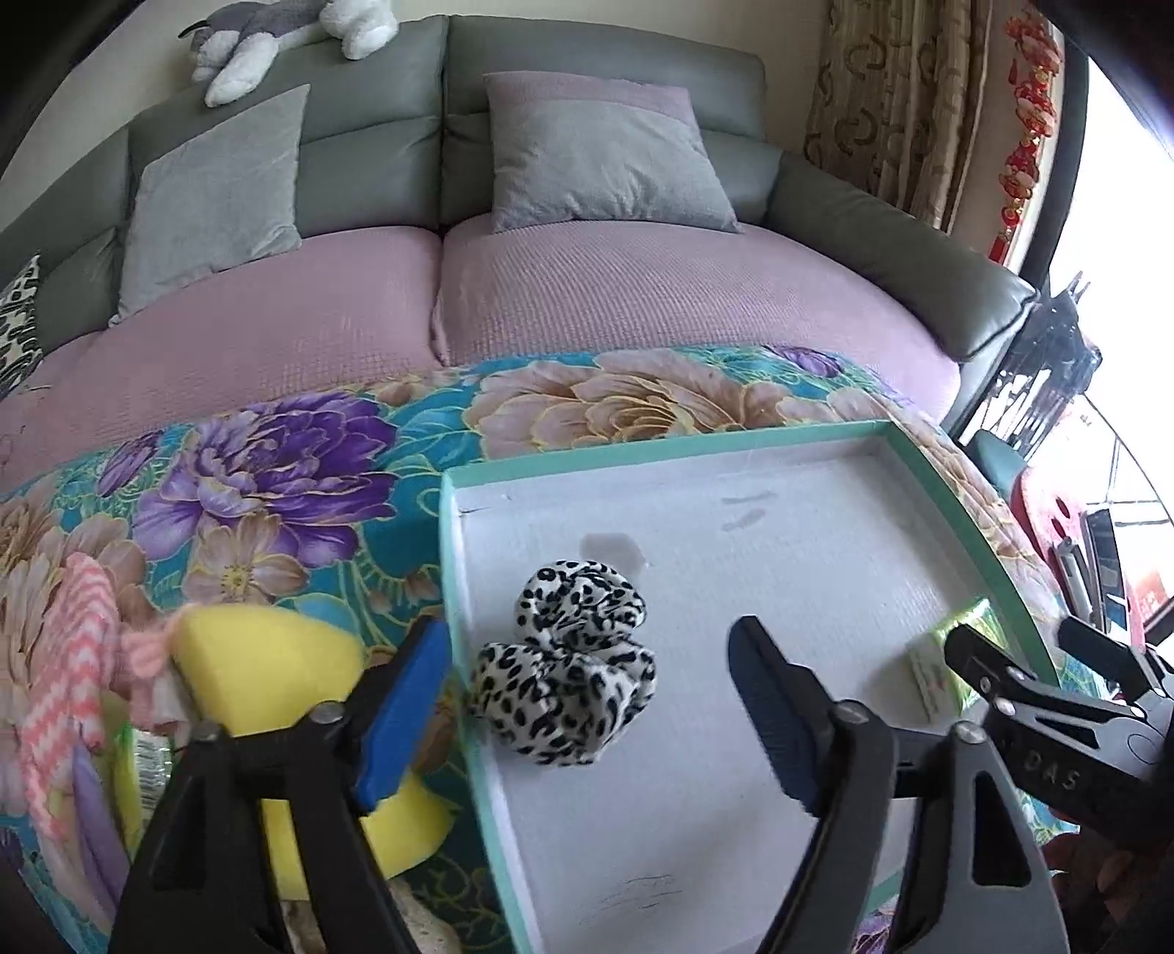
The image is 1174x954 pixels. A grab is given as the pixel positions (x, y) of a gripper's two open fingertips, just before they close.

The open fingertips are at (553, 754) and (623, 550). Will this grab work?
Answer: No

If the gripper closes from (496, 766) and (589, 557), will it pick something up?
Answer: Yes

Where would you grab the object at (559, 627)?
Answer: [[482, 620], [681, 704]]

